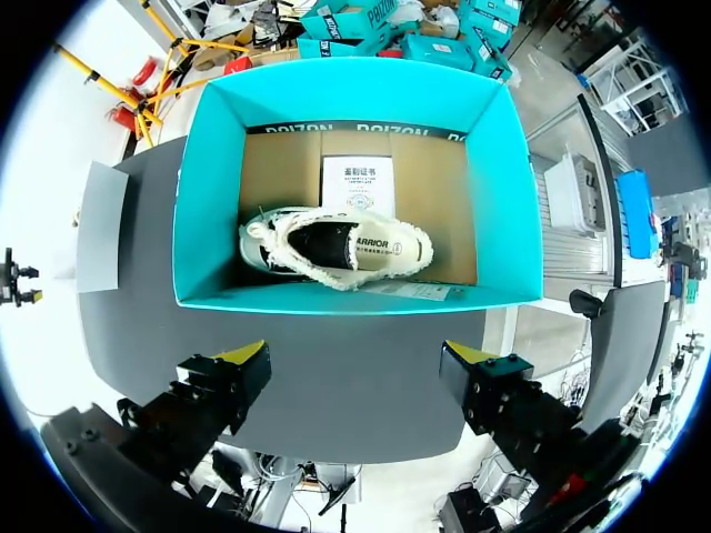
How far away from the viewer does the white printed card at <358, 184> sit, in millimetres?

About 347 mm

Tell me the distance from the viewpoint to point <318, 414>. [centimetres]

About 35.2 cm

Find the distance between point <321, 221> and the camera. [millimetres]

About 283 mm

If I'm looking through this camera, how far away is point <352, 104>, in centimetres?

About 28.0 cm

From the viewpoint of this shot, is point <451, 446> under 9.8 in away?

Nope

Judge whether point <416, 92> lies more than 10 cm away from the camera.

Yep

